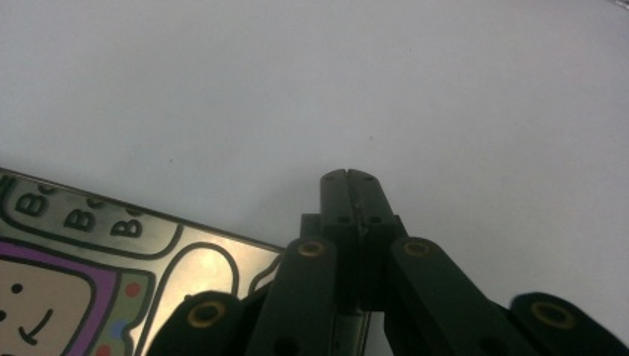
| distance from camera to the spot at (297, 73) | 5.2 inches. |
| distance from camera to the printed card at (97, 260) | 3.6 inches. |
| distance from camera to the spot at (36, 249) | 3.9 inches. |
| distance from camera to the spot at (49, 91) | 4.7 inches. |
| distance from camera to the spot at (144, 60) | 5.1 inches. |
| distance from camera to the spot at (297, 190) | 4.5 inches. |
